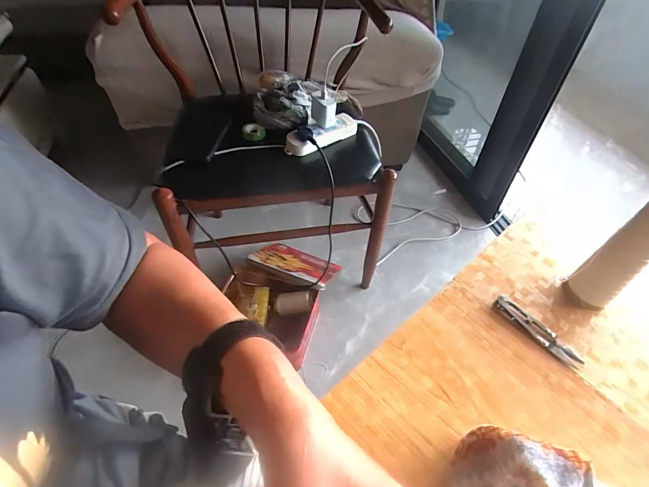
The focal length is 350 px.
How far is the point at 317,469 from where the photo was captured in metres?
0.17

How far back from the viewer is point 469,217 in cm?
124.9

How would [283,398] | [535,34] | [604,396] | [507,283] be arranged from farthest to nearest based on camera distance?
1. [535,34]
2. [507,283]
3. [604,396]
4. [283,398]

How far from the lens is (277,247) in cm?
106.4

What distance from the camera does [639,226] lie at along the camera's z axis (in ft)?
1.05

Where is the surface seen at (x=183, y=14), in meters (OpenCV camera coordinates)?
(-0.403, -0.661, 1.002)

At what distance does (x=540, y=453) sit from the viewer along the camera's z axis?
21.8 centimetres

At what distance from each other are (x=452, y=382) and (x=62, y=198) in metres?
0.36

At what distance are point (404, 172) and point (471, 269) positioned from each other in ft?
3.23

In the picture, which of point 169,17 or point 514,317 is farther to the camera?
point 169,17

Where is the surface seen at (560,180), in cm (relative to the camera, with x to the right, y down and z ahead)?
(112.4, -30.0, 154.9)

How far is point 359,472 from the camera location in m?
0.18

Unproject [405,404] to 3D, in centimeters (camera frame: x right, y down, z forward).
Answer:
(7.9, 15.3, 33.2)

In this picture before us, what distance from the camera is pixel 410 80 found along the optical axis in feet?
3.52

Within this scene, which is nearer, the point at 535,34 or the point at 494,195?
the point at 535,34

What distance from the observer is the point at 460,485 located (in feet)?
0.88

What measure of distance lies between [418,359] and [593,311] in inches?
9.14

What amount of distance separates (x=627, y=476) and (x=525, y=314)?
161 mm

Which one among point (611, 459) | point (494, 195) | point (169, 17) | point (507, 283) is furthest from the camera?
point (494, 195)

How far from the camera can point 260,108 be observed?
751 mm

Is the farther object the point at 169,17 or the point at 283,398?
the point at 169,17

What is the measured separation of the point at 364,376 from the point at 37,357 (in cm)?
25.5

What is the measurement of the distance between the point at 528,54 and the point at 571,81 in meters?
1.74
